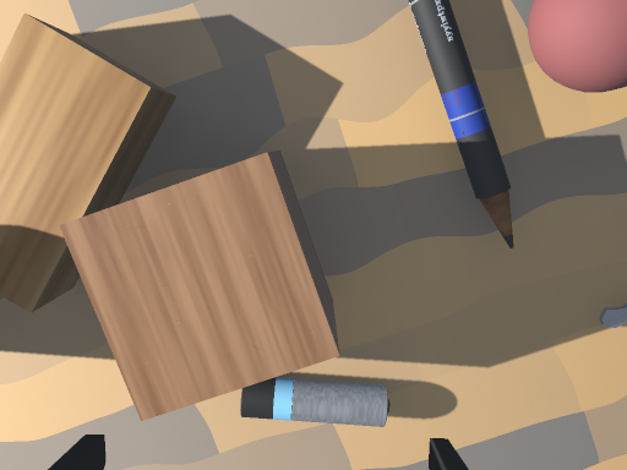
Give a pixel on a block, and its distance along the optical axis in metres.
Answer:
(206, 285), 0.145 metres

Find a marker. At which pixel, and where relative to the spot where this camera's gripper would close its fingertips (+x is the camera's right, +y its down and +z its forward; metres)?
[465, 109], offset (0.058, -0.087, 0.055)

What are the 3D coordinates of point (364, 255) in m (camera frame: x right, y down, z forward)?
(0.018, 0.007, 0.200)

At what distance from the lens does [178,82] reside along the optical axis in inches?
7.51

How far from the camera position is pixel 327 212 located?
197 mm

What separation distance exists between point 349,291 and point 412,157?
2.03 inches

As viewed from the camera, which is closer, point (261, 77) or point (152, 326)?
point (152, 326)

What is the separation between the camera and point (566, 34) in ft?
0.515

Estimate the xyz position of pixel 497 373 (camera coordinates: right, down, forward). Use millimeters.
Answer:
(67, 50, 206)

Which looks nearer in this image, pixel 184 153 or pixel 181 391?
pixel 181 391

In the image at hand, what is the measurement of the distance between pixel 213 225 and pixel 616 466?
0.178 metres

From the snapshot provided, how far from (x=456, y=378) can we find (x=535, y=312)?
0.121 feet

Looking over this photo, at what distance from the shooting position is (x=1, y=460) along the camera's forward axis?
0.212m

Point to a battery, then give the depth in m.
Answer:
(316, 402), 0.193 m

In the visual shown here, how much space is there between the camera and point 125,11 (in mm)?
187

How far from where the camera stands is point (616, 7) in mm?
149

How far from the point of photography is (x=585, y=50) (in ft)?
0.511

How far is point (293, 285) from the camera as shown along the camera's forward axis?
0.475ft

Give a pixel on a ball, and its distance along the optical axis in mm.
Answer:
(581, 42), 155 mm

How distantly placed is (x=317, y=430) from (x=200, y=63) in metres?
0.136

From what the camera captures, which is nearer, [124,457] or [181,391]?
[181,391]
